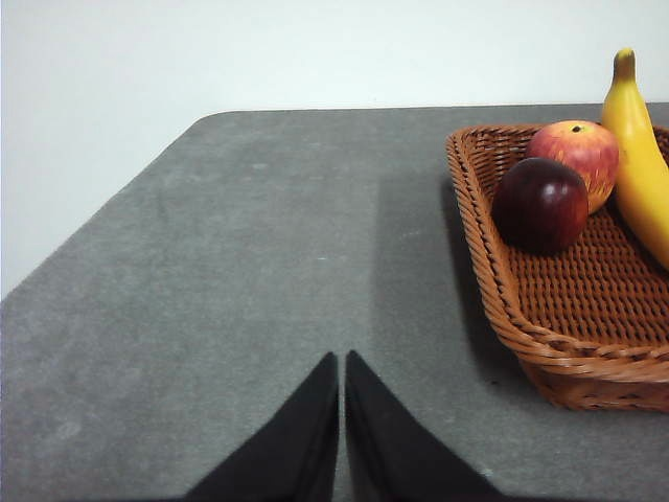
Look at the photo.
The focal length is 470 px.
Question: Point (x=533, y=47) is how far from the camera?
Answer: 65.4 cm

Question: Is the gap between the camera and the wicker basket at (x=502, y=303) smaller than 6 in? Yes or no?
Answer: no

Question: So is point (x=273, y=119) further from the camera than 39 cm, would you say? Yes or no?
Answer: yes

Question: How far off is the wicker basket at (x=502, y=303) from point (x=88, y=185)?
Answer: 75.2 cm

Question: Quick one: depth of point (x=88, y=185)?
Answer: 78.2 cm

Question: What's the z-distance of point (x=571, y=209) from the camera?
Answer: 31.7 cm

